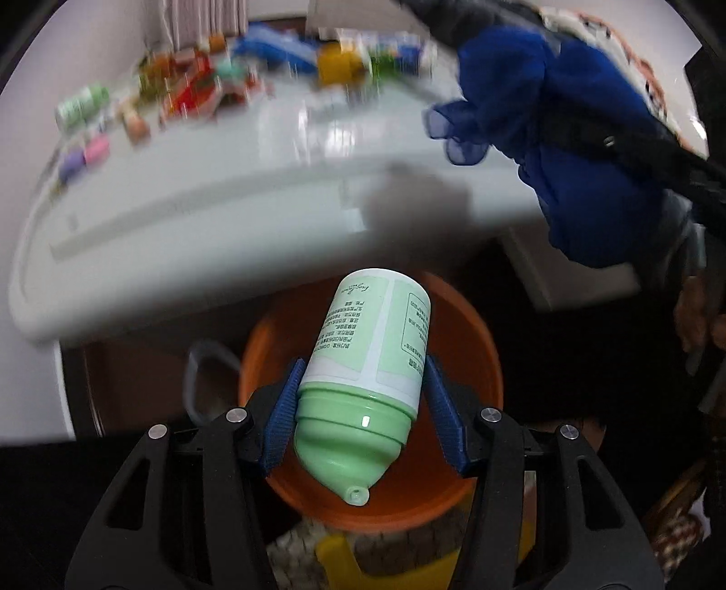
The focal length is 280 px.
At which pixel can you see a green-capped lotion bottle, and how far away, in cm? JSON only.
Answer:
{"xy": [370, 363], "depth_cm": 9.5}

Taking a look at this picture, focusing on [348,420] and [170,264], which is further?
[170,264]

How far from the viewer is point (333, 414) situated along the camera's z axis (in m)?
0.09

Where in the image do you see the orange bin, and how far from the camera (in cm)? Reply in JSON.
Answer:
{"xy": [480, 358], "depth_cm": 26.6}

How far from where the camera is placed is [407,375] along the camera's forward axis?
98mm

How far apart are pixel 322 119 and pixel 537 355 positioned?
49.2 centimetres

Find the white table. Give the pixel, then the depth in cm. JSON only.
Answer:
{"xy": [226, 204], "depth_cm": 16.9}

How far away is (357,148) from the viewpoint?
0.21m

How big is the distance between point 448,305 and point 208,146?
270 mm

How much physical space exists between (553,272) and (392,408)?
0.51 meters

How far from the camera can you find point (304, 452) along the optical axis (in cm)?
8.8

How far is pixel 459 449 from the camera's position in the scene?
0.07 metres

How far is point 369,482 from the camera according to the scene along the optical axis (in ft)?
0.27

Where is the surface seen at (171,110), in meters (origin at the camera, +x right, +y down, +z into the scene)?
(-0.211, -0.202, 0.199)

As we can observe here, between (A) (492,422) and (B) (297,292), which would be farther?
(B) (297,292)

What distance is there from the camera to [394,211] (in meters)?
0.19

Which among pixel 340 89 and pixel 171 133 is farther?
pixel 340 89

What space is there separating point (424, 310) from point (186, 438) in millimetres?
105

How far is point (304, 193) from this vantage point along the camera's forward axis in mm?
185

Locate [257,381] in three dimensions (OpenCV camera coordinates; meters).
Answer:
(-0.088, 0.071, 0.211)
